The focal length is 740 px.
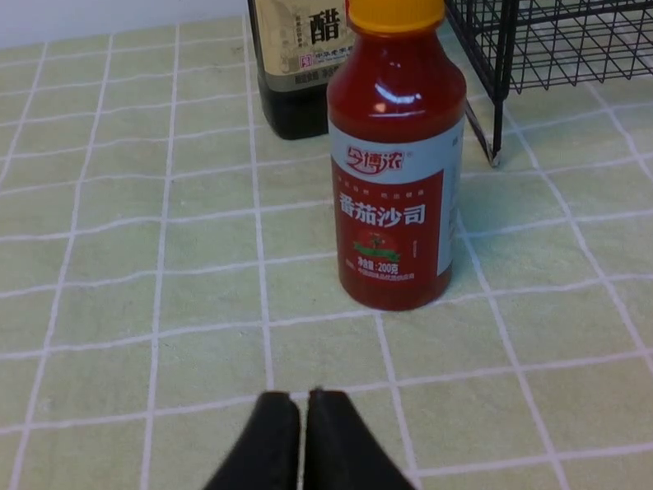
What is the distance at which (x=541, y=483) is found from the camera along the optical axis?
257mm

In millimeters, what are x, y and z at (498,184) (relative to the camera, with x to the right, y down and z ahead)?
(86, -31, 380)

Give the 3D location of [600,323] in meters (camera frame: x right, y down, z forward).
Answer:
(0.111, 0.032, 0.308)

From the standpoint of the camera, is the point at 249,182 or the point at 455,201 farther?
the point at 249,182

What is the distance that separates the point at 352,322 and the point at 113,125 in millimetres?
221

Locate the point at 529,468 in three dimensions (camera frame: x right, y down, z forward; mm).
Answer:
(70, 77, 261)

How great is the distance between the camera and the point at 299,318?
1.053 ft

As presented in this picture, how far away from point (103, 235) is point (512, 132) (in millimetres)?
225

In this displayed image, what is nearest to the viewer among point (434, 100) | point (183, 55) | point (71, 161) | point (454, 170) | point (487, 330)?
point (434, 100)

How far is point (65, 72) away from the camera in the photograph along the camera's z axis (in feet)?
1.661

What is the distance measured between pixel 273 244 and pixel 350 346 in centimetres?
7.5

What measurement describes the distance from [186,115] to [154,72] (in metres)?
0.065

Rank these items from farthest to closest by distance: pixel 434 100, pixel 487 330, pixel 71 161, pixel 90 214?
1. pixel 71 161
2. pixel 90 214
3. pixel 487 330
4. pixel 434 100

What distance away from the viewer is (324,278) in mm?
339

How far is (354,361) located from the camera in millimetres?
301

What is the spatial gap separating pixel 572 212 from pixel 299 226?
0.427ft

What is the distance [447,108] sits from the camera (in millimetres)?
263

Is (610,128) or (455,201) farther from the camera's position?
(610,128)

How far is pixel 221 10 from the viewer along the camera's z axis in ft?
1.808

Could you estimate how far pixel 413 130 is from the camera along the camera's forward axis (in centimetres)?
26.1

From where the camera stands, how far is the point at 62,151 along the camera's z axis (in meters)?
0.431

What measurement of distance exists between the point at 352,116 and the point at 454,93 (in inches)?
1.42
